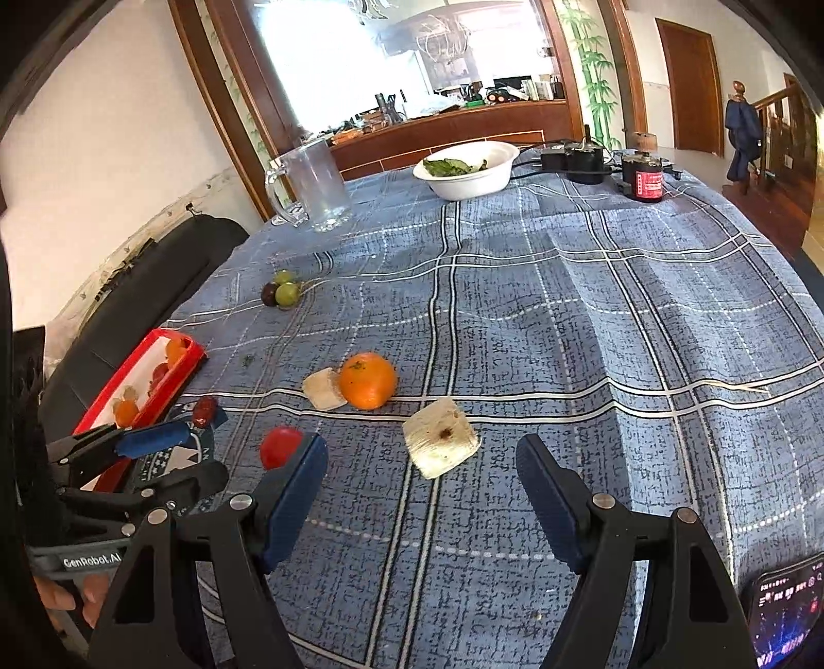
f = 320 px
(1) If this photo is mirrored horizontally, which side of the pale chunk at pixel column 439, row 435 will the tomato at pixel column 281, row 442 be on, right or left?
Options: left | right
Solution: right
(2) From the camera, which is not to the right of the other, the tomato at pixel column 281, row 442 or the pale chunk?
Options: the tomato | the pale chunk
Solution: the tomato
